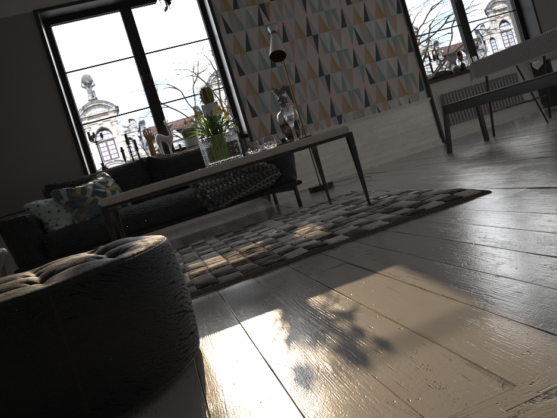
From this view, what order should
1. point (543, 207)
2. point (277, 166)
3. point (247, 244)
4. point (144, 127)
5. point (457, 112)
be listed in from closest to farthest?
1. point (543, 207)
2. point (247, 244)
3. point (277, 166)
4. point (457, 112)
5. point (144, 127)

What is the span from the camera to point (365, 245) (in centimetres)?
217

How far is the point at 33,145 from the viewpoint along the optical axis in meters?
5.36

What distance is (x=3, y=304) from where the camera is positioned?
108 cm

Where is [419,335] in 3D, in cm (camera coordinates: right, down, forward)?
(31, 27, 116)

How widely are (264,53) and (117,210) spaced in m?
3.19

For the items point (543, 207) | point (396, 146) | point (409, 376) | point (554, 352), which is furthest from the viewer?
point (396, 146)

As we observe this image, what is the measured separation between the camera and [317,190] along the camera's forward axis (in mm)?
5151

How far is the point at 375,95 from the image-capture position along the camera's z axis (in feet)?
20.4

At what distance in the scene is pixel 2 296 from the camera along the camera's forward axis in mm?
1139

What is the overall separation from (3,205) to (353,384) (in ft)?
17.1

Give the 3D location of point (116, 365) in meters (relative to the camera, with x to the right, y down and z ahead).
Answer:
(-0.35, 0.34, 1.16)

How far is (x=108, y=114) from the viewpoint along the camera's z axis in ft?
114

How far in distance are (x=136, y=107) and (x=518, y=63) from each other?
33319 mm

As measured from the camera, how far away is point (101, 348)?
114 cm

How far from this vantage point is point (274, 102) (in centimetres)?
594

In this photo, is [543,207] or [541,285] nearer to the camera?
[541,285]

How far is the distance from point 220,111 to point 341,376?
7.64ft

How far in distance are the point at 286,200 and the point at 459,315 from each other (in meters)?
4.04

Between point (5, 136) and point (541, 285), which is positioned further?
point (5, 136)

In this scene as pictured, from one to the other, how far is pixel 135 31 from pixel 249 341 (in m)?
5.13

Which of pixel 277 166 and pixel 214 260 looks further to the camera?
pixel 277 166

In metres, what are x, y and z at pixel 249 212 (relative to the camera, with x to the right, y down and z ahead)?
(-0.28, 0.04, 5.11)
